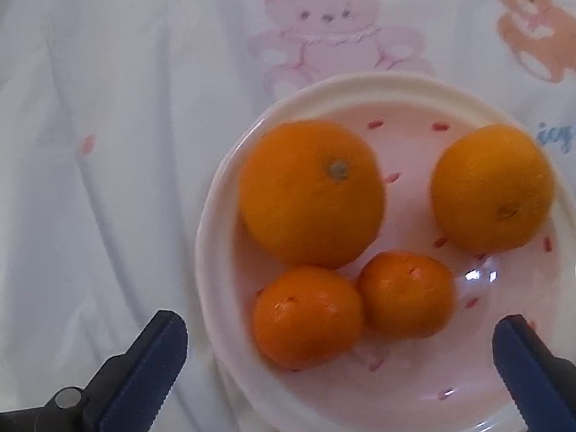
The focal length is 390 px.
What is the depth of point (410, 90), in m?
0.204
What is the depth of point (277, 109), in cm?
18.0
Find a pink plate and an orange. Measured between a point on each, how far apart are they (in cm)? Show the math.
Pink plate: at (428, 405), depth ~ 16.1 cm
Orange: at (310, 182), depth ~ 13.9 cm
Difference in the image plane ~ 11.5 cm
Depth difference = 16.1 - 13.9 = 2.2 cm
Total distance = sqrt(difference in the image plane**2 + depth difference**2) = sqrt(11.5**2 + 2.2**2) = 11.7 cm
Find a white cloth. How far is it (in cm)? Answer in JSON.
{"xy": [73, 54], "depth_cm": 18.6}
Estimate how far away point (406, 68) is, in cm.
22.5
